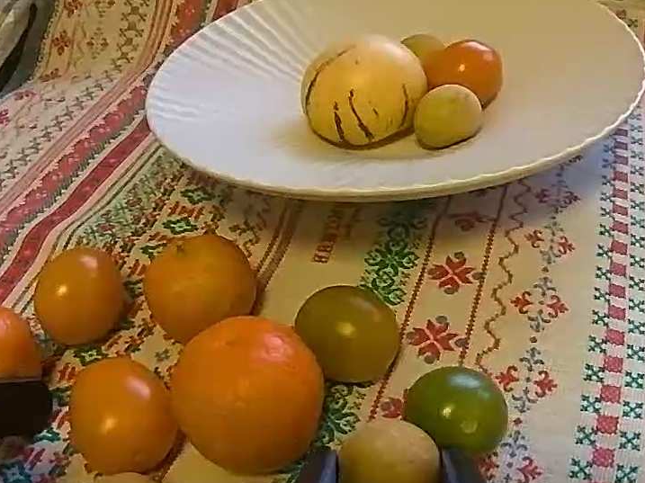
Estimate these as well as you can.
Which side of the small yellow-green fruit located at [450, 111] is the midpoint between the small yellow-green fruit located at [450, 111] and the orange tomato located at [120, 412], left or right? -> Left.
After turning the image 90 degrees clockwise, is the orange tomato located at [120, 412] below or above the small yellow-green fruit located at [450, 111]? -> Above.
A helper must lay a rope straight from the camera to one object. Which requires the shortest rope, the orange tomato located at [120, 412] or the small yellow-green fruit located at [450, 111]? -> The orange tomato.
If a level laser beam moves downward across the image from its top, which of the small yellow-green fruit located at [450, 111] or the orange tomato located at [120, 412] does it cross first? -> The small yellow-green fruit.
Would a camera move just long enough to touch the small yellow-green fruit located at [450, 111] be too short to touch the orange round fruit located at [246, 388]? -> No.
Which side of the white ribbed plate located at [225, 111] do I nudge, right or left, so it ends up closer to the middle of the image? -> Left.
